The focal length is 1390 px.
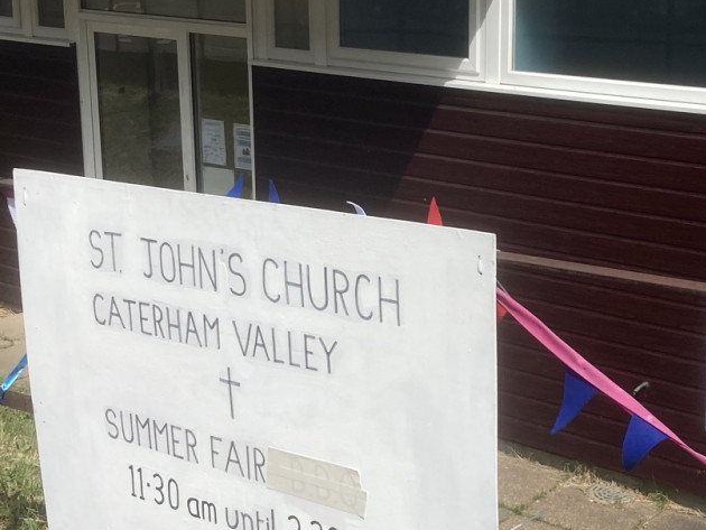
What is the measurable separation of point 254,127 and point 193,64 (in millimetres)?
823

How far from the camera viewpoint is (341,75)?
819 centimetres

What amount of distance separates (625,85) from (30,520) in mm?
3512

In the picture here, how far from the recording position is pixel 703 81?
21.9ft

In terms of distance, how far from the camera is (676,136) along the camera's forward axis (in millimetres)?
6753

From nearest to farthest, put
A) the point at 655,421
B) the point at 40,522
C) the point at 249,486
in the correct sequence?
the point at 655,421 → the point at 249,486 → the point at 40,522

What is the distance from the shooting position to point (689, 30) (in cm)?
665

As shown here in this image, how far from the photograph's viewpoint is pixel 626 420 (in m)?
7.36

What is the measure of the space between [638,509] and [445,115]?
2380 millimetres

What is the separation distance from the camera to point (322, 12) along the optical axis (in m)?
8.22

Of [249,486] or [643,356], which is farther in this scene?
[643,356]

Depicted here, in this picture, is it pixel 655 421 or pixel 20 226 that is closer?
pixel 655 421

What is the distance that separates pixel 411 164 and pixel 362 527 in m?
4.64

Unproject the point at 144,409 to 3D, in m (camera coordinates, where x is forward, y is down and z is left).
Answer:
(3.98, 0.40, 0.58)

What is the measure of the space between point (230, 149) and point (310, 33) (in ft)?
4.09

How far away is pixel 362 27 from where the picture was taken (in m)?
8.06

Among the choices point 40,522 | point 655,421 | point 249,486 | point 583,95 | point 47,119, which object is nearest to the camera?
point 655,421

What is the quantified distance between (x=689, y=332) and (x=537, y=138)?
51.5 inches

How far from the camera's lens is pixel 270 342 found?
359 centimetres

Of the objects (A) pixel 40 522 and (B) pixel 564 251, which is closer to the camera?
(A) pixel 40 522

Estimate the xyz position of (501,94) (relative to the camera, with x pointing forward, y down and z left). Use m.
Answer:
(7.44, -0.92, -0.80)

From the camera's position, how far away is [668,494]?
7273 millimetres

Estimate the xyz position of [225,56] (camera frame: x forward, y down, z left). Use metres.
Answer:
(9.12, -1.35, 0.81)
